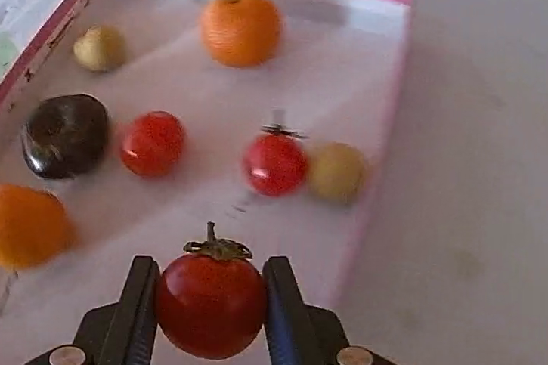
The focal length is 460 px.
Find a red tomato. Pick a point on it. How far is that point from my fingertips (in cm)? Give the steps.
Where the fingertips would meet: pixel (214, 274), depth ~ 12.9 cm
Red tomato: pixel (210, 304), depth ~ 10.2 cm
Forward = object depth - fingertip depth = 10.2 - 12.9 = -2.7 cm
Right of the fingertips ~ -0.1 cm
Down from the fingertips ~ 0.0 cm
Straight-line distance = sqrt(forward**2 + right**2 + down**2) = sqrt((-2.7)**2 + (-0.1)**2 + 0.0**2) = 2.7 cm
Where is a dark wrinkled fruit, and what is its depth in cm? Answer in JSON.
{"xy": [66, 136], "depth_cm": 20.3}
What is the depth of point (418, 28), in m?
0.228
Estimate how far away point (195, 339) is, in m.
0.103
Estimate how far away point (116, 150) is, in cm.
22.3
